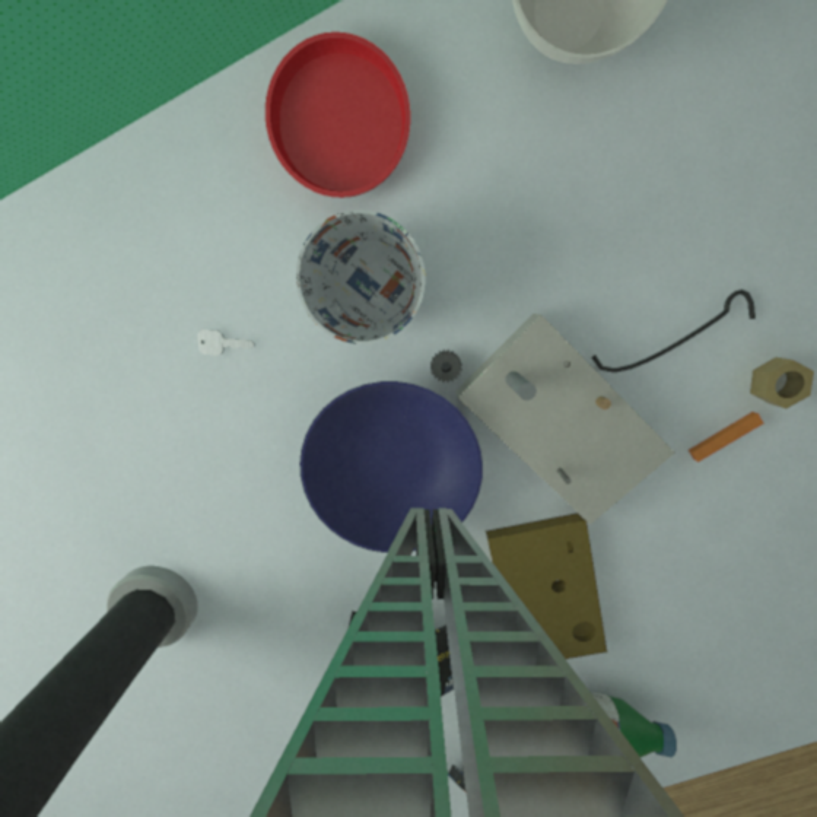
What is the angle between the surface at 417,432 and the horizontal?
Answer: 3 degrees
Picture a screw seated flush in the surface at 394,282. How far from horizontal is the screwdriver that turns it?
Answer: 90 degrees
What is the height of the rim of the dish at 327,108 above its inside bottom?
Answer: 15mm
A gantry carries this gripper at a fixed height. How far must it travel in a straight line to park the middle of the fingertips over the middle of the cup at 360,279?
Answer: 91mm
